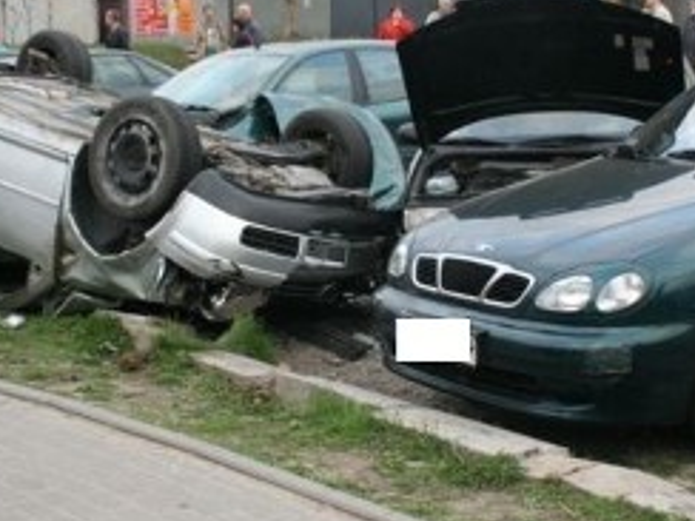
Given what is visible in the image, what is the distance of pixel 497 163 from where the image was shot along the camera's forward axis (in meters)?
8.48

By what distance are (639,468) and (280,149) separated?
381 centimetres

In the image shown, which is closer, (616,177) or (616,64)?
(616,177)

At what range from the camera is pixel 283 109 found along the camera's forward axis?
10892mm

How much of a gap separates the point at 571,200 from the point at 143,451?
2.18 metres

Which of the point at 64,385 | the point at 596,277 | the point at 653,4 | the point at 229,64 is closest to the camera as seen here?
the point at 596,277

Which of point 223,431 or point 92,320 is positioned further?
point 92,320

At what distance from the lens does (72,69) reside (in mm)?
11847

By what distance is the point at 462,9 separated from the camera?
27.5 feet

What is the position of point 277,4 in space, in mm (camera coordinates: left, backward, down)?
(1582, -35222, -5836)

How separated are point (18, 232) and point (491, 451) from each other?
4062mm

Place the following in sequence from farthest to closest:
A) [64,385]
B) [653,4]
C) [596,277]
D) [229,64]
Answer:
1. [653,4]
2. [229,64]
3. [64,385]
4. [596,277]

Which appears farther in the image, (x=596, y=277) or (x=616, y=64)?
(x=616, y=64)

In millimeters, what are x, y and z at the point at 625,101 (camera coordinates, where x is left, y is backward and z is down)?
(-1592, -8783, -913)

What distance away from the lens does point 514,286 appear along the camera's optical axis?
6.26 m

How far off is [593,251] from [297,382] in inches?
67.1

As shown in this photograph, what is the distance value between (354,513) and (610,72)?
166 inches

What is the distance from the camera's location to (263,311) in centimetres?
933

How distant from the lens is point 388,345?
6783mm

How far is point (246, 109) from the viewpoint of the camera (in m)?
11.2

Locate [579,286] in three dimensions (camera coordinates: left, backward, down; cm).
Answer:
(-92, -603, 10)

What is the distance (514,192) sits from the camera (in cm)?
719

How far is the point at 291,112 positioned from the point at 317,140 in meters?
1.52
